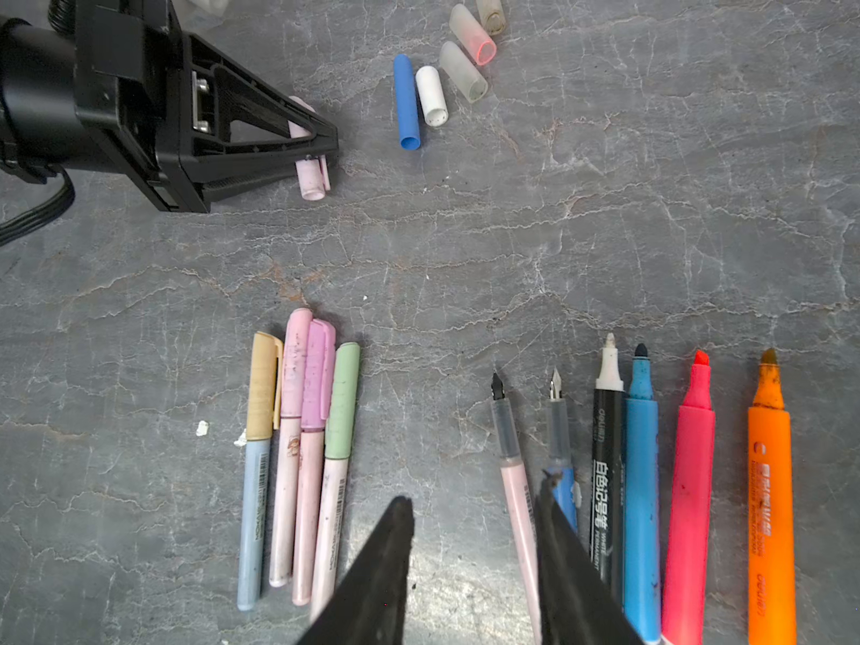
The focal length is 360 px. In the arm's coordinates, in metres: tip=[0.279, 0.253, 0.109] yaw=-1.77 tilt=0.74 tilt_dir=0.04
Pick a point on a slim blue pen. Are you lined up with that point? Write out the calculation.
Slim blue pen: at (561, 466)
Where the gripper would land, going straight down: (503, 471)
Error right in the image ≈ 0.028 m
Error up in the image ≈ 0.003 m
Image right, in the arm's axes = (cos(yaw), sin(yaw)) = (cos(-1.77), sin(-1.77)) = (-0.198, -0.980)
Image up, in the arm's axes = (-sin(yaw), cos(yaw)) = (0.980, -0.198)
Move = error right * image right + error up * image up = 0.028 * (-0.198, -0.980) + 0.003 * (0.980, -0.198) = (-0.003, -0.028) m
New position = tip + move = (0.279, 0.253) + (-0.003, -0.028) = (0.276, 0.225) m
Length of the move = sqrt((-0.003)^2 + (-0.028)^2) = 0.028 m
Lined up (within 0.02 m)? 0.028 >= 0.02, so no
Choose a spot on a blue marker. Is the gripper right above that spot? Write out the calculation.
Blue marker: at (640, 420)
Where the gripper would land, going straight down: (503, 471)
Error right in the image ≈ 0.064 m
Error up in the image ≈ 0.024 m
Image right, in the arm's axes = (cos(yaw), sin(yaw)) = (cos(-1.77), sin(-1.77)) = (-0.198, -0.980)
Image up, in the arm's axes = (-sin(yaw), cos(yaw)) = (0.980, -0.198)
Move = error right * image right + error up * image up = 0.064 * (-0.198, -0.980) + 0.024 * (0.980, -0.198) = (0.011, -0.067) m
New position = tip + move = (0.279, 0.253) + (0.011, -0.067) = (0.290, 0.186) m
Length of the move = sqrt(0.011^2 + (-0.067)^2) = 0.068 m
Lined up (within 0.02 m)? 0.068 >= 0.02, so no
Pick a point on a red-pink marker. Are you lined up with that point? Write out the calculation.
Red-pink marker: at (694, 437)
Where the gripper would land, going straight down: (503, 471)
Error right in the image ≈ 0.087 m
Error up in the image ≈ 0.017 m
Image right, in the arm's axes = (cos(yaw), sin(yaw)) = (cos(-1.77), sin(-1.77)) = (-0.198, -0.980)
Image up, in the arm's axes = (-sin(yaw), cos(yaw)) = (0.980, -0.198)
Move = error right * image right + error up * image up = 0.087 * (-0.198, -0.980) + 0.017 * (0.980, -0.198) = (-0.001, -0.089) m
New position = tip + move = (0.279, 0.253) + (-0.001, -0.089) = (0.278, 0.164) m
Length of the move = sqrt((-0.001)^2 + (-0.089)^2) = 0.089 m
Lined up (within 0.02 m)? 0.089 >= 0.02, so no
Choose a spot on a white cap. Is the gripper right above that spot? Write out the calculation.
White cap: at (429, 84)
Where the gripper would land, going straight down: (503, 471)
Error right in the image ≈ -0.042 m
Error up in the image ≈ 0.212 m
Image right, in the arm's axes = (cos(yaw), sin(yaw)) = (cos(-1.77), sin(-1.77)) = (-0.198, -0.980)
Image up, in the arm's axes = (-sin(yaw), cos(yaw)) = (0.980, -0.198)
Move = error right * image right + error up * image up = -0.042 * (-0.198, -0.980) + 0.212 * (0.980, -0.198) = (0.216, -0.001) m
New position = tip + move = (0.279, 0.253) + (0.216, -0.001) = (0.495, 0.252) m
Length of the move = sqrt(0.216^2 + (-0.001)^2) = 0.216 m
Lined up (within 0.02 m)? 0.216 >= 0.02, so no
